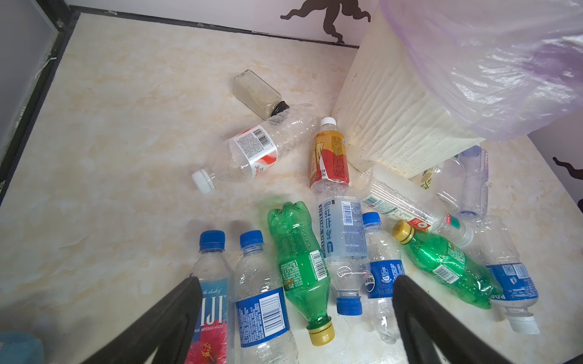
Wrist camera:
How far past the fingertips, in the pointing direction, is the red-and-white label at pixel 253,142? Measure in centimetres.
Approximately 22.1 cm
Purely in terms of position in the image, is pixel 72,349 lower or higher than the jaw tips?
Lower
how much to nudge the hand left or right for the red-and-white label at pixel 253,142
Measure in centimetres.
5.8 cm left
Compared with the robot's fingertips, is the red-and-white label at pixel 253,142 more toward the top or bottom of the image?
Top
